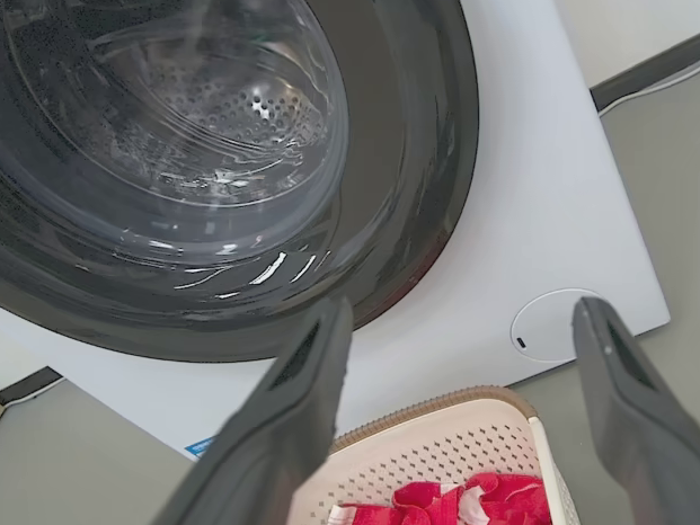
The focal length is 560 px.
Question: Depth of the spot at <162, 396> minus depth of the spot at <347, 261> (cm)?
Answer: 15.7

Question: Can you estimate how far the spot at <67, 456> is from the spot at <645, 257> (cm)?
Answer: 101.0

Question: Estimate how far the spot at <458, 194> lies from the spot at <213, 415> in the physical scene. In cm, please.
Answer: 36.9

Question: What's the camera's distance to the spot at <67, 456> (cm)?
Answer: 106.2

